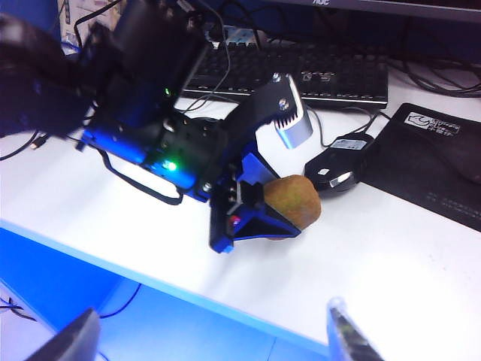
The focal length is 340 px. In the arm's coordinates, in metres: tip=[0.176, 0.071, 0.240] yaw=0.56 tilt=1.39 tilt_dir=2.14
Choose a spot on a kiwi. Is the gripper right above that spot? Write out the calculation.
Kiwi: at (297, 199)
Spot straight below the gripper: below the image
Offset right in the image ≈ 0.048 m
Offset up in the image ≈ 0.185 m
Image right, in the arm's axes = (cos(yaw), sin(yaw)) = (cos(0.56), sin(0.56)) = (0.847, 0.531)
Image up, in the arm's axes = (-sin(yaw), cos(yaw)) = (-0.531, 0.847)
Move = offset right × image right + offset up × image up = 0.048 × (0.847, 0.531) + 0.185 × (-0.531, 0.847) = (-0.058, 0.182) m
New position = tip + move = (0.176, 0.071) + (-0.058, 0.182) = (0.118, 0.253) m
Distance to move = √((-0.058)² + 0.182²) = 0.191 m
Lined up (within 0.02 m)? 0.191 ≥ 0.02, so no
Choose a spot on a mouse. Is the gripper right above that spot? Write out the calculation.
Mouse: at (338, 161)
Spot straight below the gripper: below the image
Offset right in the image ≈ 0.108 m
Offset up in the image ≈ 0.282 m
Image right, in the arm's axes = (cos(yaw), sin(yaw)) = (cos(0.56), sin(0.56)) = (0.847, 0.531)
Image up, in the arm's axes = (-sin(yaw), cos(yaw)) = (-0.531, 0.847)
Move = offset right × image right + offset up × image up = 0.108 × (0.847, 0.531) + 0.282 × (-0.531, 0.847) = (-0.058, 0.296) m
New position = tip + move = (0.176, 0.071) + (-0.058, 0.296) = (0.118, 0.367) m
Distance to move = √((-0.058)² + 0.296²) = 0.302 m
Lined up (within 0.02 m)? 0.302 ≥ 0.02, so no
